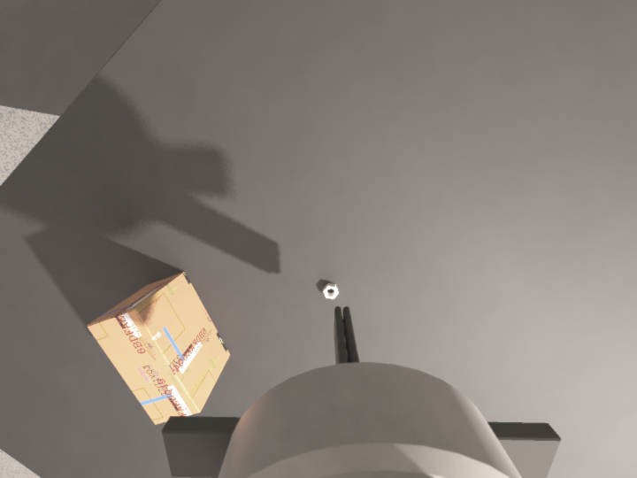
**Question:** I'm wondering how far the nut at pixel (330, 295) is from the box at pixel (164, 347). Report lengths in millimetres.
**Answer:** 111 mm

**Question:** Work out whether the nut at pixel (330, 295) or the box at pixel (164, 347) is the more distant one.
**Answer:** the nut

**Question:** Need the farther of the point at (11, 110) and the point at (379, 36) from the camera.
**Answer:** the point at (11, 110)

**Question:** Depth-wise, how much farther is the point at (85, 431) than the point at (312, 273)? Report lengths in millimetres.
**Answer:** 55 mm

**Question:** From where this photo was taken, how far away is the point at (434, 350)? Report lengths in millimetres.
**Answer:** 209 mm

**Question:** Could you estimate how far the point at (480, 242) is from the camera? Report lengths in millimetres.
**Answer:** 183 mm

**Question:** From this vantage point, how far off is the point at (622, 391)? Report lengths in millimetres.
**Answer:** 212 mm

